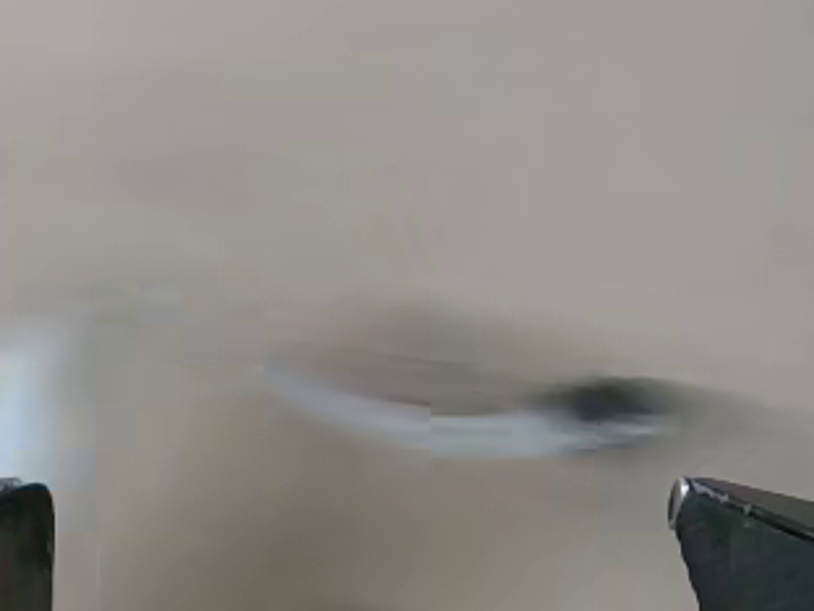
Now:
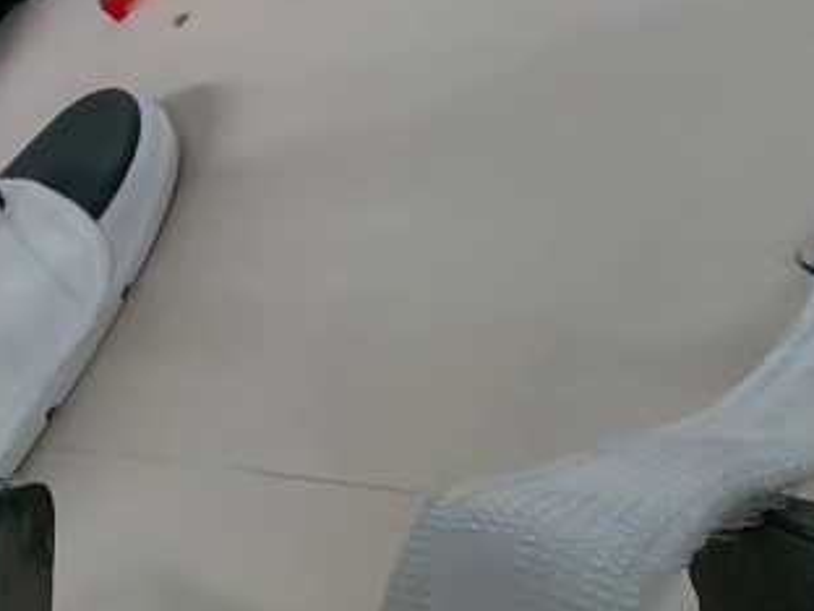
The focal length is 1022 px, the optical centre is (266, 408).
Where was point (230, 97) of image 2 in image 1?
out of view
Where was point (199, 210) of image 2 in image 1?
out of view
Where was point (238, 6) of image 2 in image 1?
out of view
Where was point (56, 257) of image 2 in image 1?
out of view
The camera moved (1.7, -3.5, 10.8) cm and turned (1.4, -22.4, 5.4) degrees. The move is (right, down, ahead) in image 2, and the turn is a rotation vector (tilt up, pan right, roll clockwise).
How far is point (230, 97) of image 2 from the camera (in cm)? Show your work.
In image 1: out of view, so can't triangulate
Depth ≈ 31.8 cm
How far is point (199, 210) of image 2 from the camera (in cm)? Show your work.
In image 1: out of view, so can't triangulate
Depth ≈ 29.5 cm
